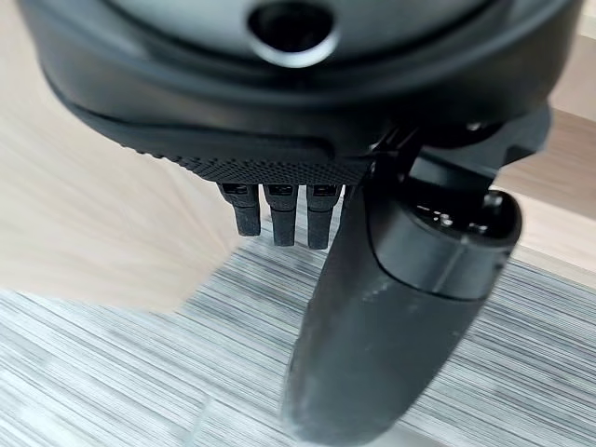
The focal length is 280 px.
Taking depth into account, what's the distance between point [186, 367] and point [45, 182]? The distance is about 45.5 cm.
Which object lies further away from the lens, point [501, 395] or point [69, 35]? Point [501, 395] is more distant.
What is the distance between point [83, 74] and point [111, 203], measured point to point? Looks like 29.5 cm.
Who is nearer to the camera, point [111, 203] or point [83, 74]? Closer: point [83, 74]
